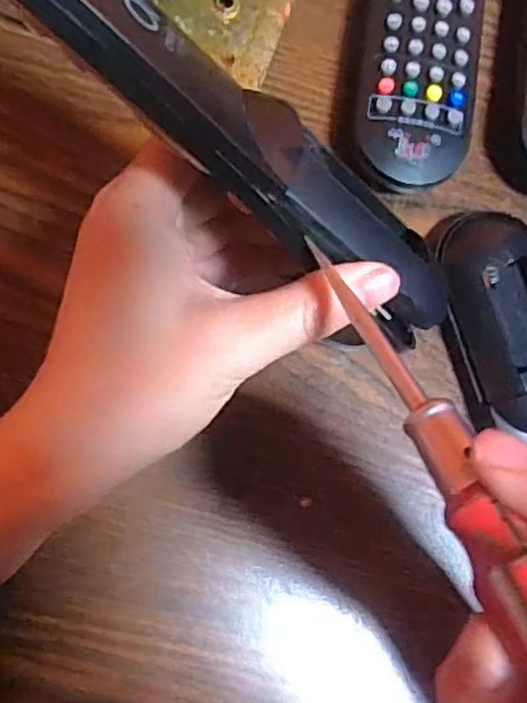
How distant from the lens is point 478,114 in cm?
31.7

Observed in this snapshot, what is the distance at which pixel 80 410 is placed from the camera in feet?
0.586

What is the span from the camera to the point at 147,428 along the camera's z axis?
0.182 meters

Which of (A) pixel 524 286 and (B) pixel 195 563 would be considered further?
(A) pixel 524 286

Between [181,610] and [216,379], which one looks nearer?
[216,379]

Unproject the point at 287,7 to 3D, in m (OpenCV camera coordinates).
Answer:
(0.009, -0.147, 0.299)

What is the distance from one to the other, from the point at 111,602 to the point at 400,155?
0.708 ft

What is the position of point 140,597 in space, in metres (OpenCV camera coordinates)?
(-0.050, 0.100, 0.253)

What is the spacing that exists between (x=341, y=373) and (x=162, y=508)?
0.311ft

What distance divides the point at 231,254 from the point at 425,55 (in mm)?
127

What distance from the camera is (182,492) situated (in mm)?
261

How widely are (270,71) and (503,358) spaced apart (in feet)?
0.519

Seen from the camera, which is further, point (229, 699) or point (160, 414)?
point (229, 699)

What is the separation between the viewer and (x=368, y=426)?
0.921 feet

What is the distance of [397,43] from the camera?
0.285m

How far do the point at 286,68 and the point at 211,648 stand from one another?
250 millimetres

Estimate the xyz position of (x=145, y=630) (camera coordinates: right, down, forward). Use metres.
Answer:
(-0.048, 0.113, 0.250)

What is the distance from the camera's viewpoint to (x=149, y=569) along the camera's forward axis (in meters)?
0.255

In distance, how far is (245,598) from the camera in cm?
25.9

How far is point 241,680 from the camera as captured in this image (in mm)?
253

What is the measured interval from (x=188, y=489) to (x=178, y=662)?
0.069m

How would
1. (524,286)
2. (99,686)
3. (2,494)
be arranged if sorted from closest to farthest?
(2,494) < (99,686) < (524,286)

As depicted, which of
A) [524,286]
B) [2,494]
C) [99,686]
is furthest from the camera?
[524,286]
